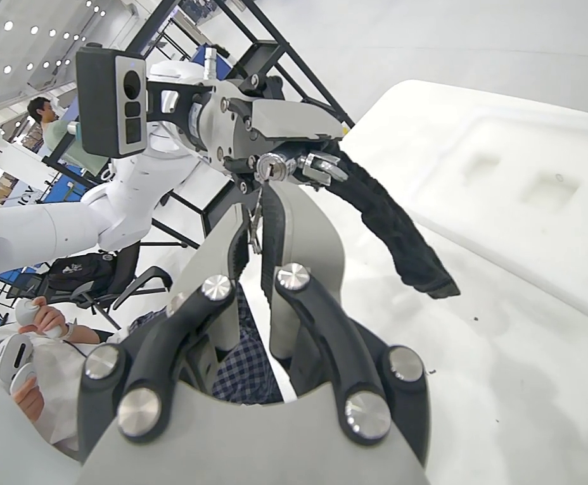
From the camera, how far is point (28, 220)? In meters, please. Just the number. 0.369
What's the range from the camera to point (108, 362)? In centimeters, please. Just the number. 6.8
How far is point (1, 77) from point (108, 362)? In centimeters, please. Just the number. 763.0
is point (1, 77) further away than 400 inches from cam no
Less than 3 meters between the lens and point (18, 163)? no
